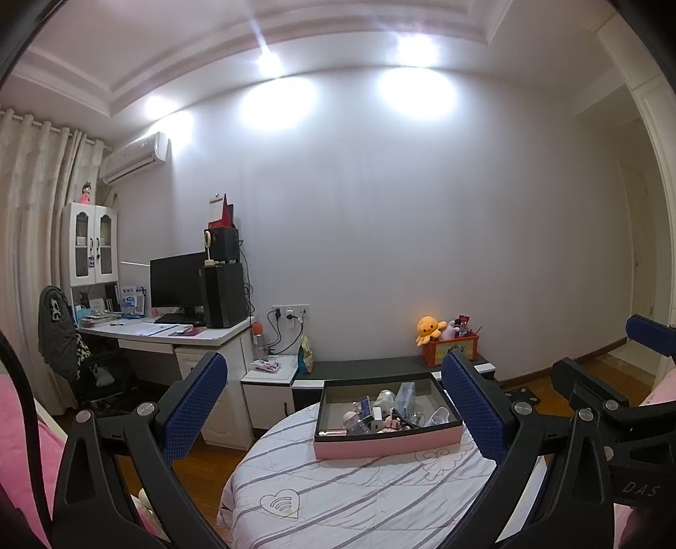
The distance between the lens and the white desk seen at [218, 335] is 1.19 m.
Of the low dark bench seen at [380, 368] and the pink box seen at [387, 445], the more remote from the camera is the low dark bench.
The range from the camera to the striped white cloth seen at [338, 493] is 0.29 m.
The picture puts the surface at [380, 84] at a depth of 1.49 m.
